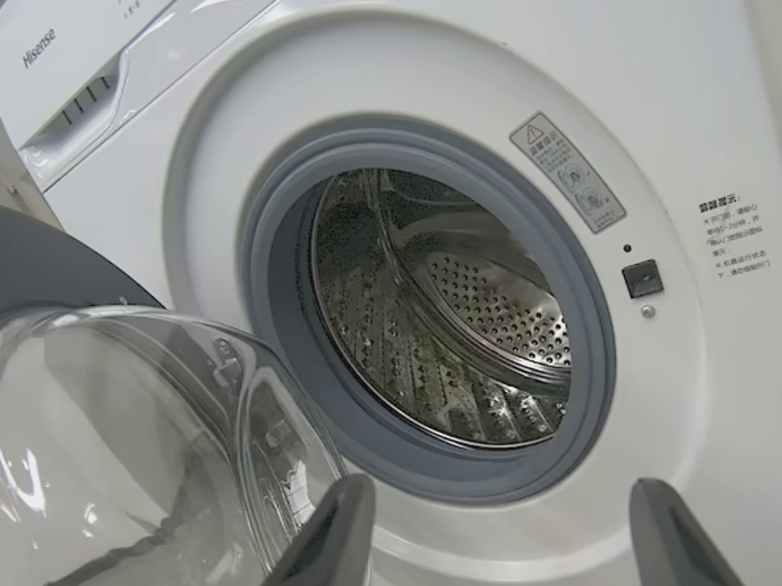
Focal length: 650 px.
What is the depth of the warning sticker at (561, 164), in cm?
38.4
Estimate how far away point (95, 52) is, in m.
0.48
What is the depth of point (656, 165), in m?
0.35
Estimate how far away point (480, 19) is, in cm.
34.1
